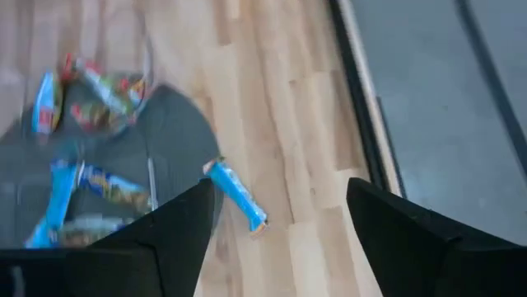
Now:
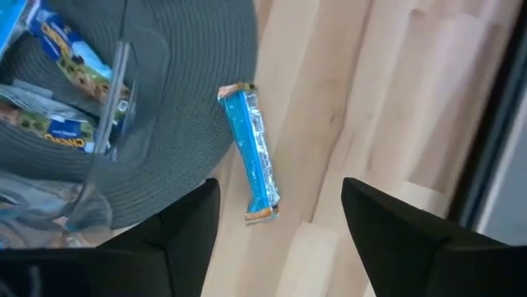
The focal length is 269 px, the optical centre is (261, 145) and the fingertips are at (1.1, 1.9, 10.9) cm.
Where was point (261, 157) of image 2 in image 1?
[244, 194]
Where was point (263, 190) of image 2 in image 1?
[253, 214]
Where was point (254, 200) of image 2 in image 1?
[251, 222]
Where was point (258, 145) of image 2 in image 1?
[238, 188]
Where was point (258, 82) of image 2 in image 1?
[223, 153]
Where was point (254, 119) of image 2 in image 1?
[230, 174]
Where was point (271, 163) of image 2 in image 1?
[251, 195]
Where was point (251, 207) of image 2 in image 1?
[251, 227]
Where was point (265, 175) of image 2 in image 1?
[251, 203]
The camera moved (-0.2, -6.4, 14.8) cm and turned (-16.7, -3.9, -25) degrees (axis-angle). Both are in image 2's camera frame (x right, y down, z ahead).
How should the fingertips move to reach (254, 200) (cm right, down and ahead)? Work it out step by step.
In image 1: (251, 222)
Lens distortion: small
Without the rotation = (251, 222) rotated by (16.7, 3.9, 25) degrees = (255, 137)
Disparity in y = 137 − 200 = -63 px
Pixels from centre = 137 − 145 = -8 px
Depth = (focal length × move down − pixels from centre × move ahead) / disparity = (269 × (-6.4) − (-8) × 14.8) / (-63) = (-1721.6 − (-118.4)) / (-63) = -1603.2 / (-63) = 25.4 cm
Right of the camera = (x − centre x) × depth / focal length = (254 − 261) × 25.4 / 269 = -0.7 cm
Down from the camera = (y − centre y) × depth / focal length = (200 − 145) × 25.4 / 269 = 5.2 cm
From the fingertips = (right, down, depth) − fingertips = (-0.7, 5.2, 25.4) − (1.1, 1.9, 10.9) = (-1.8, 3.3, 14.5) cm
Is that point where the fingertips would close? no
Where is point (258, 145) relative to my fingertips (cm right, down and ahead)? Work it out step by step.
In image 1: (238, 188)
Lens distortion: small
Without the rotation = (238, 188) rotated by (16.7, 3.9, 25) degrees = (257, 102)
Disparity in y = 102 − 145 = -43 px
Pixels from centre = 102 − 145 = -43 px
Depth = (focal length × move down − pixels from centre × move ahead) / disparity = (269 × (-6.4) − (-43) × 14.8) / (-43) = (-1721.6 − (-636.4)) / (-43) = -1085.2 / (-43) = 25.2 cm
Right of the camera = (x − centre x) × depth / focal length = (258 − 261) × 25.2 / 269 = -0.3 cm
Down from the camera = (y − centre y) × depth / focal length = (145 − 145) × 25.2 / 269 = 0.0 cm
From the fingertips = (right, down, depth) − fingertips = (-0.3, 0.0, 25.2) − (1.1, 1.9, 10.9) = (-1.4, -1.9, 14.3) cm
Is that point where the fingertips would close? no
